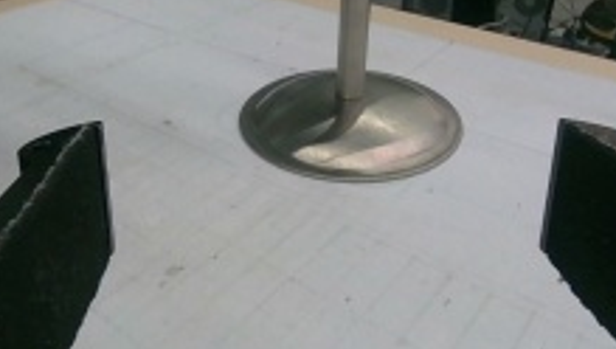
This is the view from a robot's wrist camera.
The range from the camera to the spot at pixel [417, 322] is 27.4 cm.
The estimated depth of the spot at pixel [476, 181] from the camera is 36.2 cm.
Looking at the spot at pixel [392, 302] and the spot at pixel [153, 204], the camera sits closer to the spot at pixel [392, 302].
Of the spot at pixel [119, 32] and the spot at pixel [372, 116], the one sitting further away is the spot at pixel [119, 32].
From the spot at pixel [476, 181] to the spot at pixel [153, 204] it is 18.6 cm.
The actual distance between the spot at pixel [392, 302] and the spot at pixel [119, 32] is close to 39.0 cm.
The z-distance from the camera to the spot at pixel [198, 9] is 59.6 cm.
